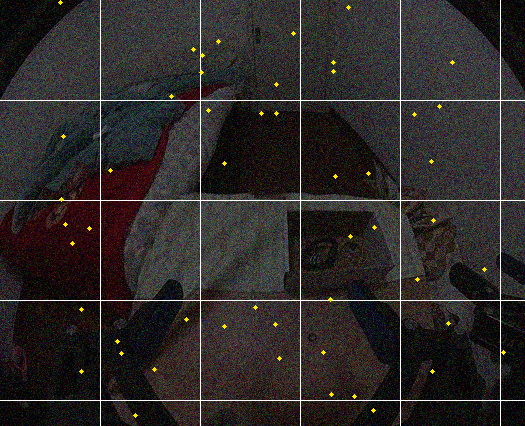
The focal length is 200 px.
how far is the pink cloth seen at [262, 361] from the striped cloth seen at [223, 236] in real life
0.242 m
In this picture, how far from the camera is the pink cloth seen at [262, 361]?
0.248 m
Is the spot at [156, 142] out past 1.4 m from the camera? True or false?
False
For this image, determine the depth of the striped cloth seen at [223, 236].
0.392 m
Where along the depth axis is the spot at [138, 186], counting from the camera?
0.443 m
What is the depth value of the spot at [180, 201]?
0.461 m
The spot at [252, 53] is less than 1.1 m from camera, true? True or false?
False
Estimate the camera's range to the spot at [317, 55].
1.526 m
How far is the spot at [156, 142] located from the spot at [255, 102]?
1.808 m
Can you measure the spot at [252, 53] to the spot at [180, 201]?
1.981 m
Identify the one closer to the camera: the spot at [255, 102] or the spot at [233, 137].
The spot at [233, 137]
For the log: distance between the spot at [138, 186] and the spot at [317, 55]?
2.171 m
